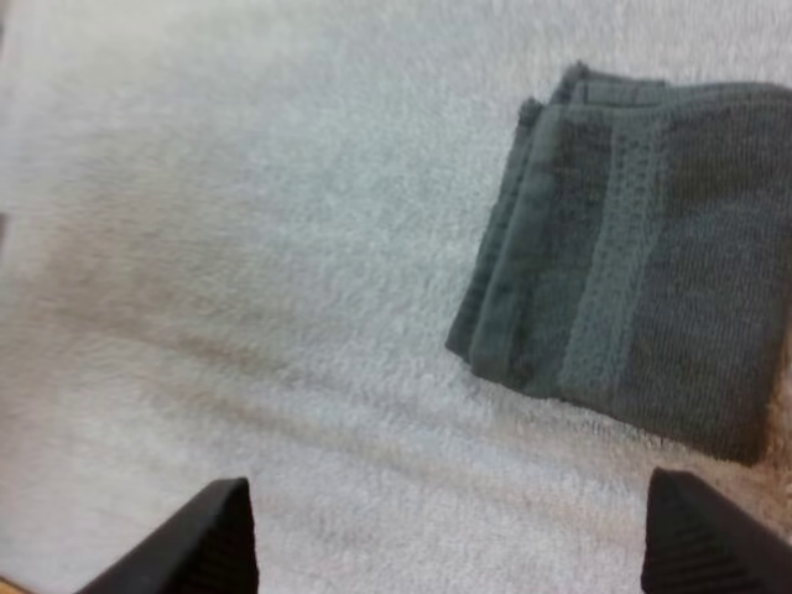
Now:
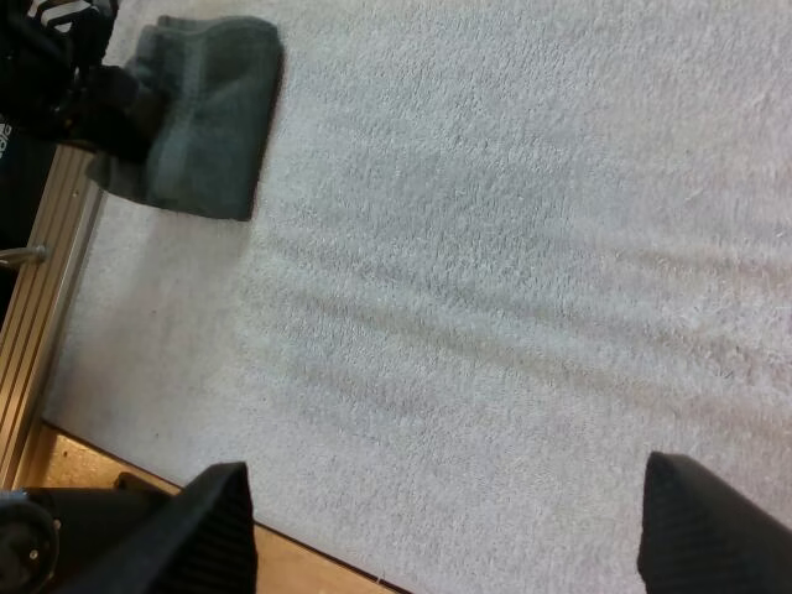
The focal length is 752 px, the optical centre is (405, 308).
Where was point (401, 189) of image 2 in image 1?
[328, 285]
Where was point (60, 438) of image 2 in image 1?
out of view
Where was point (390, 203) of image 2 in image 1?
[317, 301]
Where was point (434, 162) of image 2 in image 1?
[364, 256]
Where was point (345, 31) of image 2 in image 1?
[255, 103]
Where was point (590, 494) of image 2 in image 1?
out of view
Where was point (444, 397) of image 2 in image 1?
[391, 528]
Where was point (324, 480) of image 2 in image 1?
out of view
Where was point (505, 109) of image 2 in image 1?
[439, 199]
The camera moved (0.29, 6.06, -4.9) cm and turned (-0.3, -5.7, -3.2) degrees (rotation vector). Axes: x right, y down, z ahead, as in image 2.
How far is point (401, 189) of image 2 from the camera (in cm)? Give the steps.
Same point in image 1: (328, 285)
Lens distortion: small
Corrected for the turn = (328, 285) rotated by (0.3, 5.7, 3.2) degrees = (405, 279)
Shift in y = 279 - 189 = 90 px
Pixels from centre = 279 - 308 = -29 px
Depth = (focal length × move down - pixels from centre × move ahead) / shift = (752 × 6.06 - (-29) × (-4.9)) / 90 = (4557.12 - 142.1) / 90 = 4415.02 / 90 = 49.1 cm
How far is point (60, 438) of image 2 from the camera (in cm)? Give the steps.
Same point in image 1: out of view, so can't triangulate
Depth ≈ 63.0 cm
